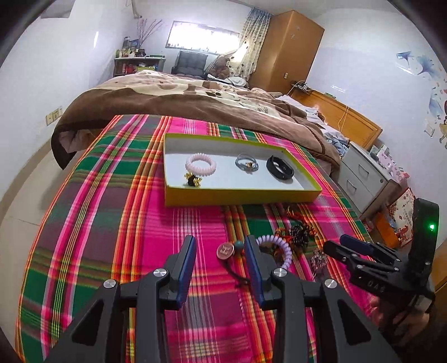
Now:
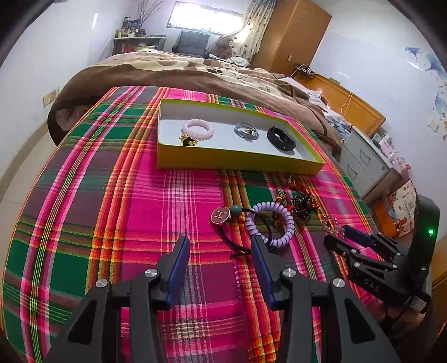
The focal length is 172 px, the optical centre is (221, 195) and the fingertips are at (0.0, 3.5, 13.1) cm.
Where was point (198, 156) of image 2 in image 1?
[203, 195]
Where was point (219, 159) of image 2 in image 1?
[222, 196]
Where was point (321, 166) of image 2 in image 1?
[318, 193]
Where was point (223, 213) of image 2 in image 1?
[228, 249]
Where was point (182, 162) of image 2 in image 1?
[188, 200]
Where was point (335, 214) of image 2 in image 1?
[333, 237]
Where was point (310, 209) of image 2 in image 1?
[307, 237]
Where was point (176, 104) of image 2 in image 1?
[179, 138]
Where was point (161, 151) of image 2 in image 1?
[169, 191]
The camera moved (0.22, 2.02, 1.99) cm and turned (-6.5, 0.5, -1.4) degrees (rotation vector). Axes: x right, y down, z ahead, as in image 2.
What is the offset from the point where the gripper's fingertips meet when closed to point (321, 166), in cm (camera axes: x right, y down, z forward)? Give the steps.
In image 1: (318, 193)
Lens distortion: too large to triangulate
Depth: about 27.1 cm
Right of the camera: about 18.1 cm
Down from the camera: about -5.3 cm
Offset = (right, down, depth) - fingertips = (18.1, -5.3, 27.1) - (0.0, 3.5, 13.1) = (18.1, -8.8, 14.0) cm
Between the fingers? no
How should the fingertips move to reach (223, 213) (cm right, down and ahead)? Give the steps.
In image 1: (228, 249)
Lens distortion: too large to triangulate
Depth: about 16.4 cm
Right of the camera = (x - centre x) * depth / focal length = (223 - 221) * 16.4 / 172 = 0.2 cm
Down from the camera = (y - centre y) * depth / focal length = (213 - 195) * 16.4 / 172 = 1.7 cm
Offset = (right, down, depth) - fingertips = (0.2, 1.7, 16.4) - (0.0, 3.5, 13.1) = (0.2, -1.8, 3.3) cm
Between the fingers? no
